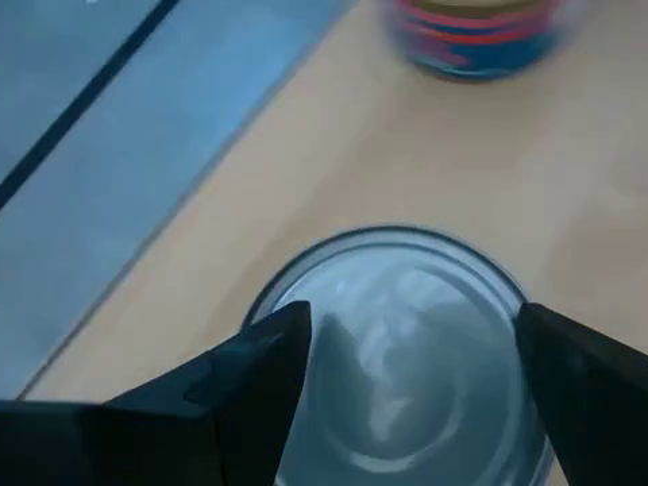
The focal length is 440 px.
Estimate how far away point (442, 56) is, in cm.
15.9
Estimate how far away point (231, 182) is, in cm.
17.1
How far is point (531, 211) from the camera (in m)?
0.148
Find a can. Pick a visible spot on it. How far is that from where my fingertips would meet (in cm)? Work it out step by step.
Where the fingertips would meet: pixel (415, 324), depth ≈ 11.0 cm
Can: pixel (474, 39), depth ≈ 15.0 cm
Forward = object depth - fingertip depth = 15.0 - 11.0 = 4.0 cm
Right of the fingertips ≈ 2.4 cm
Down from the fingertips ≈ -9.1 cm
Distance = sqrt(forward^2 + right^2 + down^2) = sqrt(4.0^2 + 2.4^2 + (-9.1)^2) = 10.2 cm
